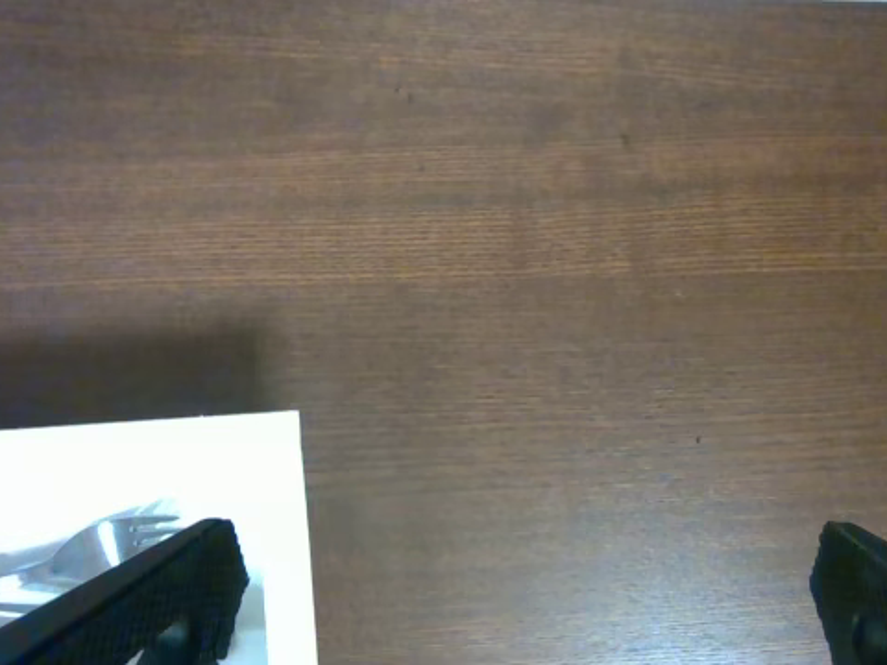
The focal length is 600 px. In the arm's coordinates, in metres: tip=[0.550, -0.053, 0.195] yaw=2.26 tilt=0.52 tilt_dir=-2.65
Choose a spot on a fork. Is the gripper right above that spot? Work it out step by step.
Fork: at (109, 542)
Going straight down, the gripper lands at: (477, 433)
Offset right in the picture: about -0.167 m
Offset up in the picture: about -0.049 m
Picture right, in the arm's axes = (cos(yaw), sin(yaw)) = (cos(2.26), sin(2.26)) = (-0.636, 0.772)
Picture up, in the arm's axes = (-sin(yaw), cos(yaw)) = (-0.772, -0.636)
Move = offset right * picture right + offset up * picture up = -0.167 * (-0.636, 0.772) + (-0.049) * (-0.772, -0.636) = (0.144, -0.098) m
Target = tip + move = (0.550, -0.053) + (0.144, -0.098) = (0.694, -0.151) m
Distance to move = sqrt(0.144^2 + (-0.098)^2) = 0.174 m
Lined up (within 0.02 m)? 0.174 >= 0.02, so no
